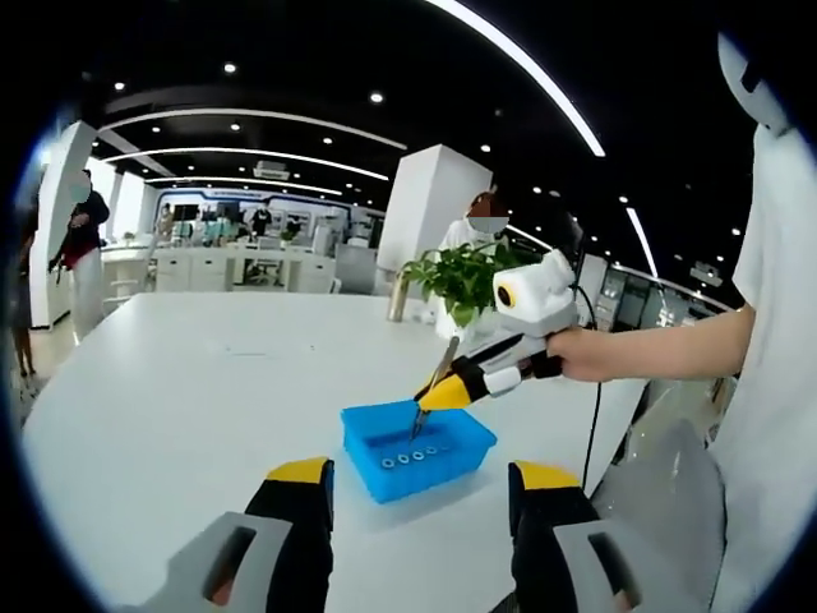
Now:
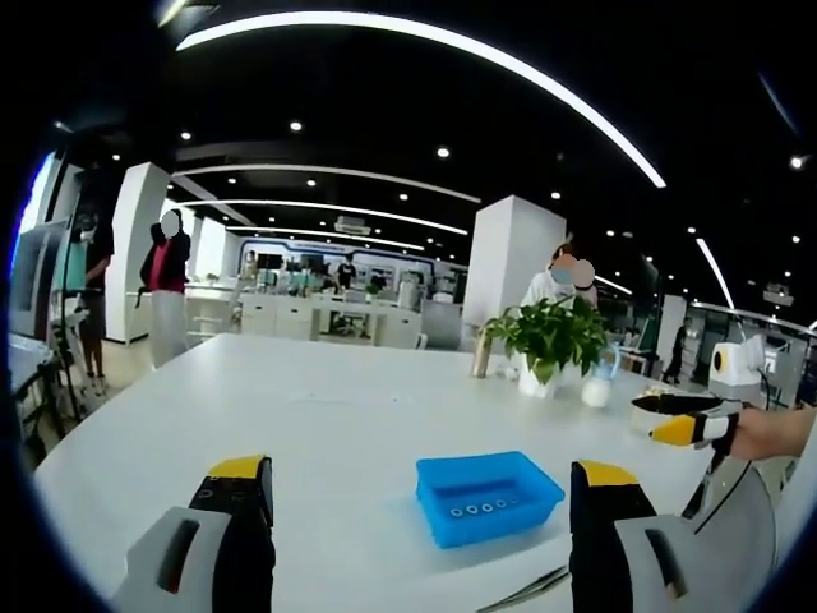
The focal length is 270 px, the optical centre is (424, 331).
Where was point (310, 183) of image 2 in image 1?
[234, 127]
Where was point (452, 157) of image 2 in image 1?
[385, 103]
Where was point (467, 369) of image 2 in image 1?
[384, 313]
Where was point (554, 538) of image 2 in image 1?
[491, 484]
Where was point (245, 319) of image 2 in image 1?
[160, 277]
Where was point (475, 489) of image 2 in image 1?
[404, 437]
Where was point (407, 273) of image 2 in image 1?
[323, 219]
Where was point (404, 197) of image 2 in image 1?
[328, 141]
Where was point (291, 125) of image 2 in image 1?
[225, 67]
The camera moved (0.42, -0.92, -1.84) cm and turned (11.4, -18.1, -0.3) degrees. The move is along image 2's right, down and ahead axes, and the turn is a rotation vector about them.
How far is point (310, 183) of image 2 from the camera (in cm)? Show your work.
In image 1: (234, 127)
Lens distortion: too large to triangulate
Estimated depth ≈ 340.2 cm
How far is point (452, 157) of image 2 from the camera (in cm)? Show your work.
In image 1: (385, 103)
Lens distortion: too large to triangulate
Estimated depth ≈ 256.1 cm
